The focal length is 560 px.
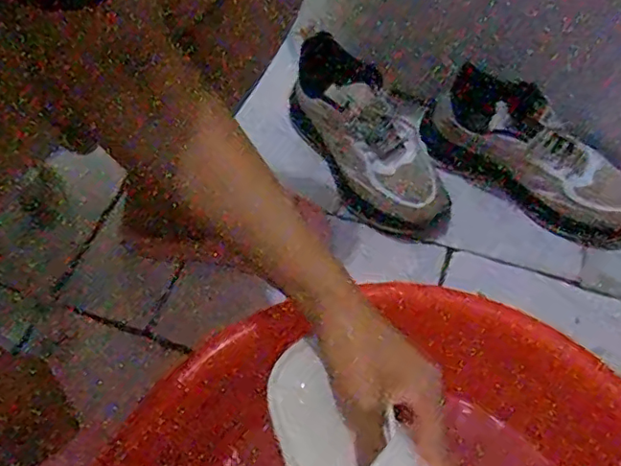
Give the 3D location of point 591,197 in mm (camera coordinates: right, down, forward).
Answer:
(307, -39, 616)

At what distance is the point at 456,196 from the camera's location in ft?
2.260

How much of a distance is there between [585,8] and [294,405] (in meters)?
0.365

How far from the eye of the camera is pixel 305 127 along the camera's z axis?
692mm

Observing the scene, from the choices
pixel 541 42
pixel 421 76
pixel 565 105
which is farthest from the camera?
pixel 421 76

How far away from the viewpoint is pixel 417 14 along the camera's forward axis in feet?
1.826

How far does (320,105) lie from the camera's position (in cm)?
65.8

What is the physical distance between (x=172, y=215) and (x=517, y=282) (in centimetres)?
45.0

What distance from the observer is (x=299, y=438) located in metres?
0.388

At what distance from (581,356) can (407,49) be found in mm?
346

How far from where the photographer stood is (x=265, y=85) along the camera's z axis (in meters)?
0.684

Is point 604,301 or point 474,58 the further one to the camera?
point 604,301

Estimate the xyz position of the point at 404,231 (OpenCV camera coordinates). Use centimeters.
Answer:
(11.2, -0.2, 67.0)

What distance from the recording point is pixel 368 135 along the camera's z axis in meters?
0.658

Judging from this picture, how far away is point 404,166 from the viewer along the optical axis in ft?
2.158

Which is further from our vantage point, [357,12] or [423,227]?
[423,227]

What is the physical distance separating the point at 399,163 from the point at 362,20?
0.535 feet

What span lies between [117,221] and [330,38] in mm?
370

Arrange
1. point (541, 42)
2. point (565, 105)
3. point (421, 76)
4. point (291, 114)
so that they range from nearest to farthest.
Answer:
point (541, 42), point (565, 105), point (421, 76), point (291, 114)

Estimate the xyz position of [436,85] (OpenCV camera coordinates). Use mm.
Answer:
(137, -160, 616)

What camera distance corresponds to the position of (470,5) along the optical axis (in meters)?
0.508

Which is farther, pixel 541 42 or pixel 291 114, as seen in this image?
pixel 291 114

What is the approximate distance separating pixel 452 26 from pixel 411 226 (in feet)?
0.739
